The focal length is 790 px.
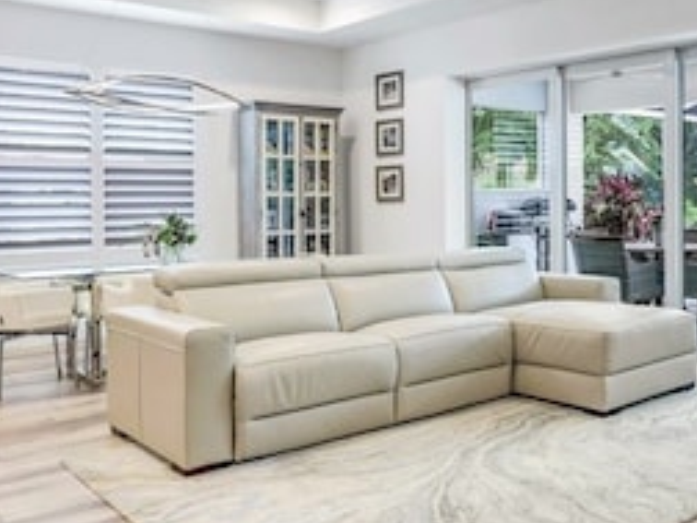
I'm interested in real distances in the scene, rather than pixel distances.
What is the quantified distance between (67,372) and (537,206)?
12.1 feet

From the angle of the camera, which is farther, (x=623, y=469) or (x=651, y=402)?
(x=651, y=402)

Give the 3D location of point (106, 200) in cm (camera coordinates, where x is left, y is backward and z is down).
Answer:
(195, -747, -55)

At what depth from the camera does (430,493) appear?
3.16 m

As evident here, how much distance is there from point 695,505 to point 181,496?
1.99 meters

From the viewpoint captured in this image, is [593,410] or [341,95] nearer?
[593,410]

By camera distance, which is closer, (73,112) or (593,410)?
(593,410)

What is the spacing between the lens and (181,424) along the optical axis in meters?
3.63

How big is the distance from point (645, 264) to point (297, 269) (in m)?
2.80

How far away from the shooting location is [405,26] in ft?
24.1

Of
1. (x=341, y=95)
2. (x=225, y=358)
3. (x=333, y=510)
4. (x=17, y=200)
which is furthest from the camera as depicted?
(x=341, y=95)

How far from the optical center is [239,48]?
26.3 ft

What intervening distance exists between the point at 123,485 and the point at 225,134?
191 inches

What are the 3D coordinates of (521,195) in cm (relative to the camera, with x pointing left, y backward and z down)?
(-155, -689, -59)

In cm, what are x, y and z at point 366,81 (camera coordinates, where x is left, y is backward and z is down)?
(-23, -820, -184)

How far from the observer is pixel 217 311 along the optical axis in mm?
4177

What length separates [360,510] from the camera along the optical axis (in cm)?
307

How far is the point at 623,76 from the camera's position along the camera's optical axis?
582 centimetres

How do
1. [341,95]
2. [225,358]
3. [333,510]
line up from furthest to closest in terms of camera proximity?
[341,95]
[225,358]
[333,510]

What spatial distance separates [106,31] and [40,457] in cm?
441

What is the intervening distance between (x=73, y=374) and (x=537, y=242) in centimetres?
357

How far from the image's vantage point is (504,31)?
648 cm

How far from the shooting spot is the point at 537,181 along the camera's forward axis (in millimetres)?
6687
